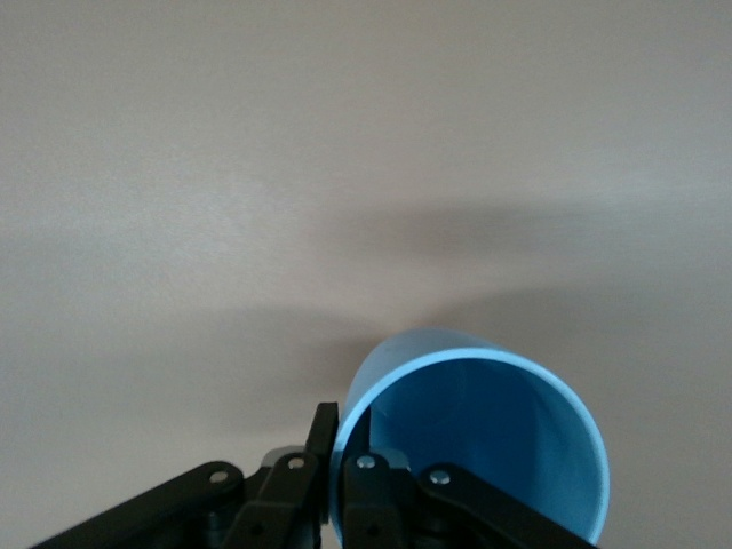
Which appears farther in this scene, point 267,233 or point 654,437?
point 654,437

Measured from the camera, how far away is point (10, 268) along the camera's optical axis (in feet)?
0.790

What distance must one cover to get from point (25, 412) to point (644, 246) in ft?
1.195

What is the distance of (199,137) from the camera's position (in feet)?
0.778

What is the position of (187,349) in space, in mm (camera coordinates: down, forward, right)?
(39, 249, -103)

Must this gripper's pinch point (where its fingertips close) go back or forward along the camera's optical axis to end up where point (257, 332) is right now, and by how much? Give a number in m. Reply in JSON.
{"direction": "forward", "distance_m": 0.085}

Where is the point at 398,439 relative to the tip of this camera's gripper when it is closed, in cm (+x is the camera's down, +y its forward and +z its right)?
(2.0, 6.3, 2.5)

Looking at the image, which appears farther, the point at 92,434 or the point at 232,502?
the point at 92,434

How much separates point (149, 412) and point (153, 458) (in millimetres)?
28

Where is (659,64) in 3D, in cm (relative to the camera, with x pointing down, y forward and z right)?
(-11.8, 24.1, 15.9)

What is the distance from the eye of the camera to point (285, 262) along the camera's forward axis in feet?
0.805

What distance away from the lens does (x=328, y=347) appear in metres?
0.251

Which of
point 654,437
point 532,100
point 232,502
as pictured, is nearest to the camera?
point 232,502

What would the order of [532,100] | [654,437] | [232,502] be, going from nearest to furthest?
[232,502] → [532,100] → [654,437]

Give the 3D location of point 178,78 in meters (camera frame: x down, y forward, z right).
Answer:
(-0.107, 0.234, -0.101)

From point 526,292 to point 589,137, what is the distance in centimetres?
9.2

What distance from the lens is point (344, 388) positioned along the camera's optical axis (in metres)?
0.253

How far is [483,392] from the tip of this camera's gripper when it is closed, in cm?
8.6

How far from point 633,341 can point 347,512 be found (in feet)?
0.749

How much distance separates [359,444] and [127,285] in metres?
0.178

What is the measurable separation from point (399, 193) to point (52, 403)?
0.751ft

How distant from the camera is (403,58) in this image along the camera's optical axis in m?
0.236

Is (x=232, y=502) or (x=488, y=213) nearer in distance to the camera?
(x=232, y=502)

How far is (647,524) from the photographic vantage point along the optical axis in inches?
10.59

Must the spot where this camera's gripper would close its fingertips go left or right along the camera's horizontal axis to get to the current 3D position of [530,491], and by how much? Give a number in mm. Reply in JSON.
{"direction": "right", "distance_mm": 69}

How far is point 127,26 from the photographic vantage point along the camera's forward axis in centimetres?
23.0

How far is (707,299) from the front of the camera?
0.838 ft
